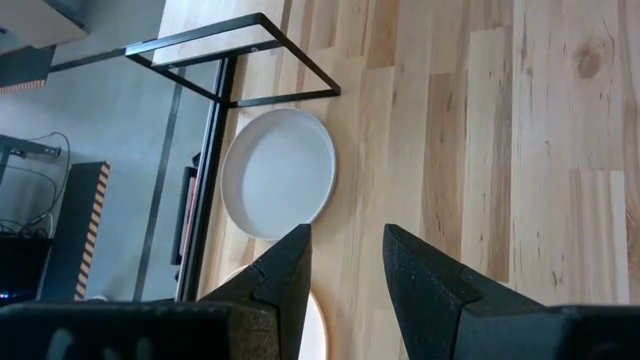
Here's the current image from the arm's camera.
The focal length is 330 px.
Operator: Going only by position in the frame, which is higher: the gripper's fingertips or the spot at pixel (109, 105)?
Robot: The spot at pixel (109, 105)
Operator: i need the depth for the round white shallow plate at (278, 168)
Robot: 466 mm
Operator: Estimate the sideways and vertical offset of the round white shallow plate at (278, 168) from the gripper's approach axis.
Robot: Left by 74 mm and down by 84 mm
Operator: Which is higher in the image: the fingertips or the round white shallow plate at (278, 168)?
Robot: The round white shallow plate at (278, 168)
